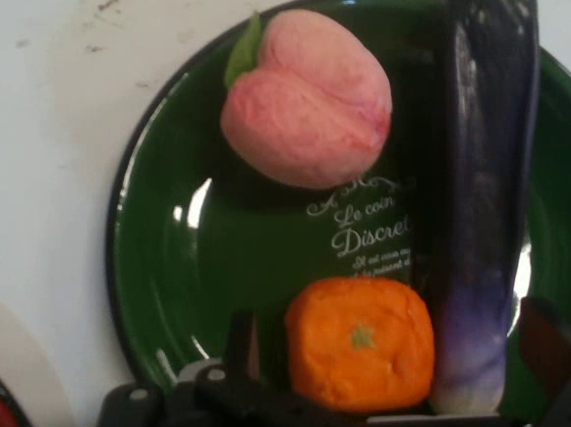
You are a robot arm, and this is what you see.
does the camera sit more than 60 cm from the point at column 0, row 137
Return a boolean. false
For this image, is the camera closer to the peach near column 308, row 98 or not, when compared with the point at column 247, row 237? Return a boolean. true
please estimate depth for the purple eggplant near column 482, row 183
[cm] About 23.5 cm from the camera.
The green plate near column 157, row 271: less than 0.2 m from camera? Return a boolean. false
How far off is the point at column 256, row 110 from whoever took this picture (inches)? Maybe 9.0 in.
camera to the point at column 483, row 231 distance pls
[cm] Roughly 23.5 cm from the viewpoint.
